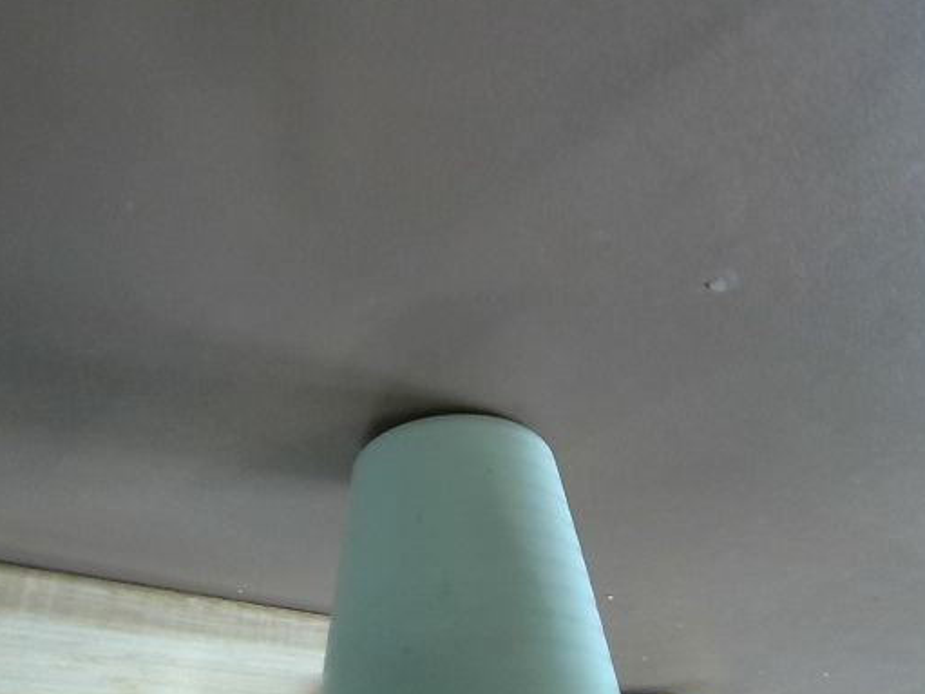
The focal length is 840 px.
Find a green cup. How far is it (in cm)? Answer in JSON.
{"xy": [467, 631], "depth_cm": 17.5}
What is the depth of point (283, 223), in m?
0.16
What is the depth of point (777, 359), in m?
0.21
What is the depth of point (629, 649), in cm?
42.9
